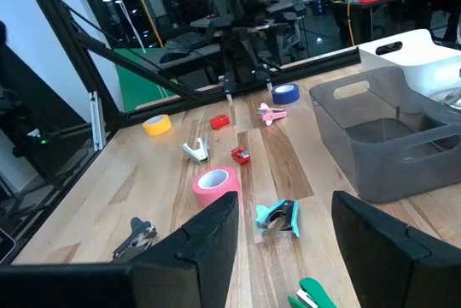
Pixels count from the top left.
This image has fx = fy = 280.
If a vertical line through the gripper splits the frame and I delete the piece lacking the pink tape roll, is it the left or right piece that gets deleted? right
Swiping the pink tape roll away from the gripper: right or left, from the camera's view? left
